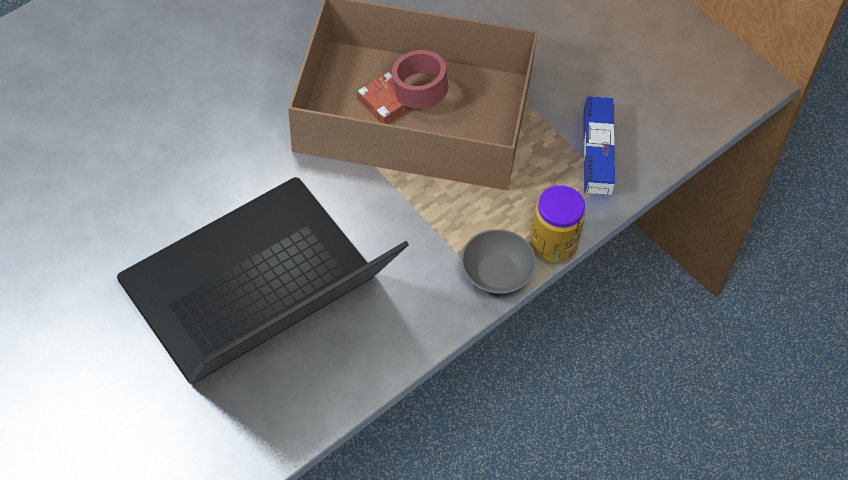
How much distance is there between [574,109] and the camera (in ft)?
7.875

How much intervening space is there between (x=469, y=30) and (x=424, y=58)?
9.4cm

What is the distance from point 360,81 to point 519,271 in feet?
1.574

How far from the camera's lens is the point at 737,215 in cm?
282.1

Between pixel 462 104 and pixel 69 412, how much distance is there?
2.827ft

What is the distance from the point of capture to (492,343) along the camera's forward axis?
2.983 m

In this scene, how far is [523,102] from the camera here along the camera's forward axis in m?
2.251

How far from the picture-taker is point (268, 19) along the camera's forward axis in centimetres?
249.1

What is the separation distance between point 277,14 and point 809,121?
150.4 centimetres

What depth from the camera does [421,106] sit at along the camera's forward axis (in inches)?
91.86

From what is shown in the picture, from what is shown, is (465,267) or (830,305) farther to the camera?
(830,305)

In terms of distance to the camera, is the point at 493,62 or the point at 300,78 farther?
the point at 493,62

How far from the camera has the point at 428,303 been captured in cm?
217.5

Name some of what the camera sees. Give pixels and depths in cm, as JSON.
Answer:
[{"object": "jar", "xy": [557, 224], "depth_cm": 212.8}]

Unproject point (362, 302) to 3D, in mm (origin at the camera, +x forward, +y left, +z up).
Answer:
(2172, 99, -101)

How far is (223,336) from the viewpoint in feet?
6.939

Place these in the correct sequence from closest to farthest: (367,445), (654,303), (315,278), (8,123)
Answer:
(315,278), (8,123), (367,445), (654,303)

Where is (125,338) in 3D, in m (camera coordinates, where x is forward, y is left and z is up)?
(2.122, 0.471, -0.155)
